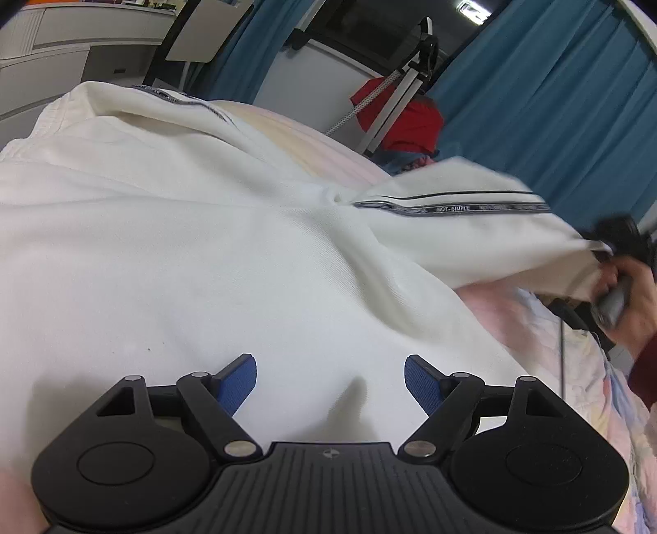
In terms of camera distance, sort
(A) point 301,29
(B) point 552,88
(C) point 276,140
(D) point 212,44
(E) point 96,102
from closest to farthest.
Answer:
(E) point 96,102, (C) point 276,140, (D) point 212,44, (B) point 552,88, (A) point 301,29

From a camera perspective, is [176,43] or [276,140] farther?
[176,43]

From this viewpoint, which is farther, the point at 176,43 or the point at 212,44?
the point at 212,44

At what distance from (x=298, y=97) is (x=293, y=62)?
0.718 feet

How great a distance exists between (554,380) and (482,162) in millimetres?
1435

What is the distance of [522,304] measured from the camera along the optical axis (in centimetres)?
52.9

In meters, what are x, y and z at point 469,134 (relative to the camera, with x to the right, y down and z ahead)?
(0.764, -0.801, 1.385)

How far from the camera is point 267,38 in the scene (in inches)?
47.69

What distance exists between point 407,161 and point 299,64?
2.708 feet

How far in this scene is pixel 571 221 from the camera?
1.503 metres

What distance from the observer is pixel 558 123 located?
1.198 m

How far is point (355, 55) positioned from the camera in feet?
4.467

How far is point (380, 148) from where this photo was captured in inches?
52.53

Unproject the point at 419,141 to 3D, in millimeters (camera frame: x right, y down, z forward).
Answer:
(397, -612, 1173)

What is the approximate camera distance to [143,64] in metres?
1.228

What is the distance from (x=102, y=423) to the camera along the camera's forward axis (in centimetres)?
5.7

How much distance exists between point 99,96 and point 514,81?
1.772 m

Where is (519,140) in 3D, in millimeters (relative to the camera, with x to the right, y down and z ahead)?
(1077, -808, 1340)

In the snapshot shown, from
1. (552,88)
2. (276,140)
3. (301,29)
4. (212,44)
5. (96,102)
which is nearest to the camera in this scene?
(96,102)

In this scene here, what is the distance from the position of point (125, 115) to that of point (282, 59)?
1.562 metres

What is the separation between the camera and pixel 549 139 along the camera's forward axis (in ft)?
4.191

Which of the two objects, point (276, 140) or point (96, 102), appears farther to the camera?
point (276, 140)

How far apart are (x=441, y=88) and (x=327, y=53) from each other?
2.110 feet
